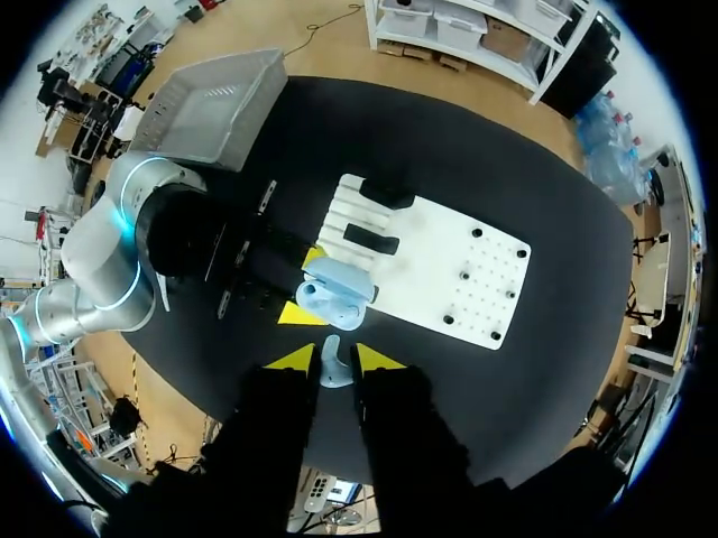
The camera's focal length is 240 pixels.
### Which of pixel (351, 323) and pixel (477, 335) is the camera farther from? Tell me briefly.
Probably pixel (477, 335).

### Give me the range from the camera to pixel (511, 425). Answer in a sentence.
I'd estimate 10.1 in.

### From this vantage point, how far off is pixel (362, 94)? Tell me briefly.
Estimated at 12.8 in.

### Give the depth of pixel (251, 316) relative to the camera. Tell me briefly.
Roughly 13.0 in.

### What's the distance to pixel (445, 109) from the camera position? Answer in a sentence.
The depth is 11.9 in.

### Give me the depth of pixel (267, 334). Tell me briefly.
Somewhere near 12.8 in.

